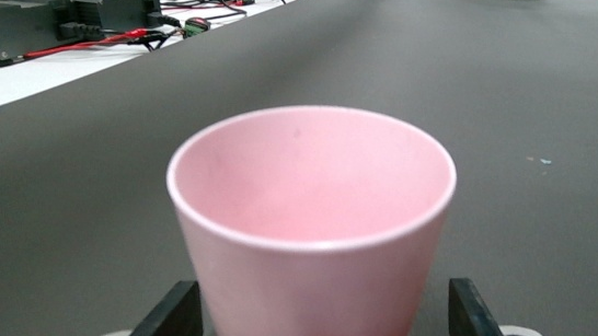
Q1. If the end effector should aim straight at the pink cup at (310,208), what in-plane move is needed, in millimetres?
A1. 5 mm left and 41 mm up

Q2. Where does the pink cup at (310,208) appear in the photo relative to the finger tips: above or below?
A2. above

